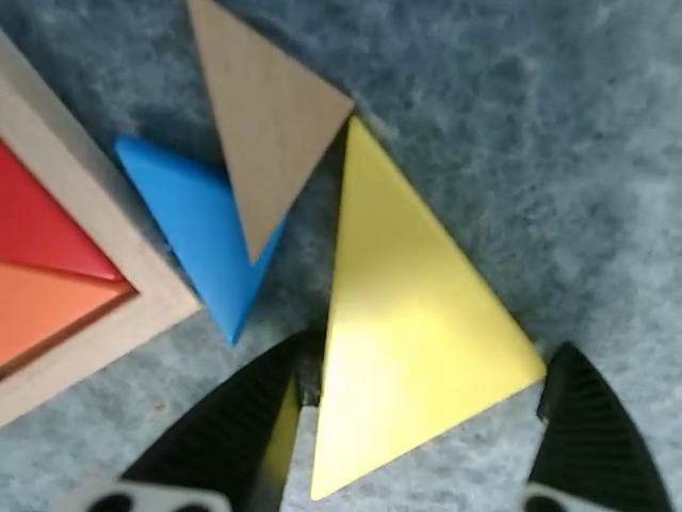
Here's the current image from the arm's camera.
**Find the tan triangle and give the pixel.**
(x=266, y=118)

